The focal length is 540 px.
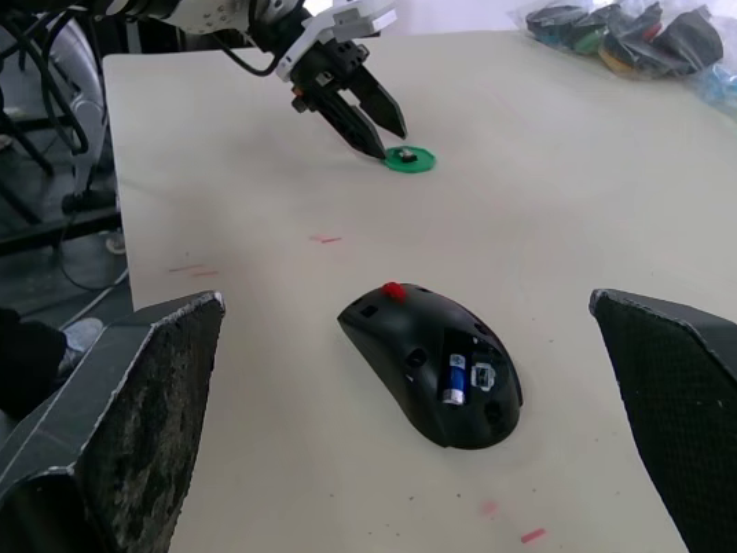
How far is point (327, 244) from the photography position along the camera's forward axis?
0.37m

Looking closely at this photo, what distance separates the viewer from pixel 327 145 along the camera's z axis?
1.616 ft

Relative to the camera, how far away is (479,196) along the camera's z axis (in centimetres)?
42.8

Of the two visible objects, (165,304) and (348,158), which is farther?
(348,158)

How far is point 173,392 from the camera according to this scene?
0.250 ft

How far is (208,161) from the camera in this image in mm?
460

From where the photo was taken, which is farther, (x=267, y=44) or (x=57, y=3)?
(x=267, y=44)

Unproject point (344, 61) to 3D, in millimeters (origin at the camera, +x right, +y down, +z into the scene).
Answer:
(-20, -178, 438)

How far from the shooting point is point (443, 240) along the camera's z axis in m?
0.38

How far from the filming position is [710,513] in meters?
0.07

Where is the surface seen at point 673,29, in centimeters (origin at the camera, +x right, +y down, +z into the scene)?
(39.2, -31.7, 68.4)

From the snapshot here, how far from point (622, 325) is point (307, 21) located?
0.41 meters

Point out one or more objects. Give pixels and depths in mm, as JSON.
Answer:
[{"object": "battery", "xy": [459, 376], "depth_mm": 249}]

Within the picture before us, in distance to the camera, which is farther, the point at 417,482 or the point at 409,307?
the point at 409,307

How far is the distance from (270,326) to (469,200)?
0.20m

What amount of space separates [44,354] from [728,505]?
3.988ft

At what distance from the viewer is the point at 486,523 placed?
0.21m

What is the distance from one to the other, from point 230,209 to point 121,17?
0.16 meters
